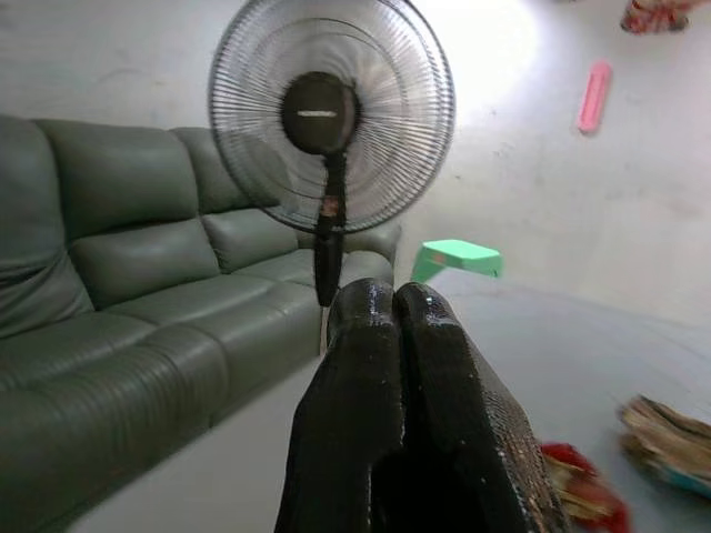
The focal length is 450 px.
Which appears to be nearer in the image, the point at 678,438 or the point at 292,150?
the point at 678,438

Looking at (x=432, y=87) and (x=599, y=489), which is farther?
(x=432, y=87)

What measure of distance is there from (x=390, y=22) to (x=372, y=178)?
0.25 meters

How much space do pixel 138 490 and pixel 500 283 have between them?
26.83 inches

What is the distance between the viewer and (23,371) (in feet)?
3.04

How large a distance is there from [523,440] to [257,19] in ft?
2.57

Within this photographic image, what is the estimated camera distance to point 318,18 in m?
0.68

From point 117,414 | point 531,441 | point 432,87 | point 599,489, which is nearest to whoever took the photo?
point 531,441

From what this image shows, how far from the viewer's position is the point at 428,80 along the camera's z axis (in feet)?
2.34

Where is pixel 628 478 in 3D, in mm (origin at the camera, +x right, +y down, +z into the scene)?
(220, 172, 361)

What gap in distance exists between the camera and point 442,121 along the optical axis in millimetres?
735

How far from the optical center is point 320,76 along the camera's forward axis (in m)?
0.69

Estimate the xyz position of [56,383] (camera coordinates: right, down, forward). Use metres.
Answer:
(-0.590, 0.232, 0.883)

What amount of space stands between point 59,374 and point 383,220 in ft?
2.43

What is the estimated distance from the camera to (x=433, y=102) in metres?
0.73

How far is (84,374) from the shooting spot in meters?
0.92

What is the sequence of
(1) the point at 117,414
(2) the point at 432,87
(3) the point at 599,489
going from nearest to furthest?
1. (3) the point at 599,489
2. (2) the point at 432,87
3. (1) the point at 117,414

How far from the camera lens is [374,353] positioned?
6.7cm

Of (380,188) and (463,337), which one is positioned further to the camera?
(380,188)

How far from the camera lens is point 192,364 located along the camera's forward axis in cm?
101.9

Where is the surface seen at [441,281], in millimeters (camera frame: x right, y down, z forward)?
(151, 28, 800)

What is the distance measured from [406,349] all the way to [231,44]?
0.78 m

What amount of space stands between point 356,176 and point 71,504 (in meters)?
0.82
